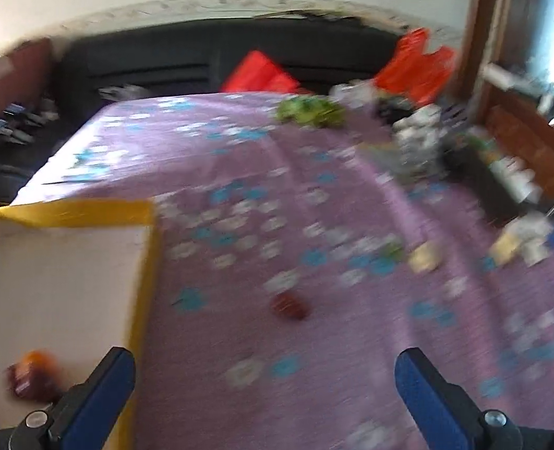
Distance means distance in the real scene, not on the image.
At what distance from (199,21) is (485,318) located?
1561 mm

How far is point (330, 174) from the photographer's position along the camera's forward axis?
0.429 meters

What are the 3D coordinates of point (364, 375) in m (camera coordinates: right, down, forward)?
(0.069, 0.115, 0.223)

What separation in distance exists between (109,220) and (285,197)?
7.92 inches

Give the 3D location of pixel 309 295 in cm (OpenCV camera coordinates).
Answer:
(2.9, 6.2, 28.0)

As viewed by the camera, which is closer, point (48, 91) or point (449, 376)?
point (449, 376)

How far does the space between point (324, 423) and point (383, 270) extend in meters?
0.165

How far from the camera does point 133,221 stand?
309 mm

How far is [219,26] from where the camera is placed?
1.220m

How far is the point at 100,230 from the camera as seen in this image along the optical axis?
309mm

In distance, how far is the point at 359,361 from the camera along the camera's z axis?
0.233 meters

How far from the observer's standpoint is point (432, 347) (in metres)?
0.243

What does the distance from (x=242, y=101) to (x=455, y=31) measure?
1613mm

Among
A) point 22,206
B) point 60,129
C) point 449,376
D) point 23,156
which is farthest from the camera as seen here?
point 60,129

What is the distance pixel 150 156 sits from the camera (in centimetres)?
44.6

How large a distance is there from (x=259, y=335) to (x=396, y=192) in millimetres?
257

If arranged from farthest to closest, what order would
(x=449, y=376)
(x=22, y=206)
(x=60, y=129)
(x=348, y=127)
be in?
1. (x=60, y=129)
2. (x=348, y=127)
3. (x=22, y=206)
4. (x=449, y=376)

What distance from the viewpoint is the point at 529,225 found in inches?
14.18

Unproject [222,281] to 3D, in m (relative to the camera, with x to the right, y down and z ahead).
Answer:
(-0.049, 0.050, 0.284)

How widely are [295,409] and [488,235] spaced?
0.333m

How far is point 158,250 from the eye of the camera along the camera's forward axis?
29.7 cm

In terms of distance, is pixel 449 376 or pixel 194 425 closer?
pixel 194 425

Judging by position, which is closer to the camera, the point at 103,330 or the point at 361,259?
the point at 103,330
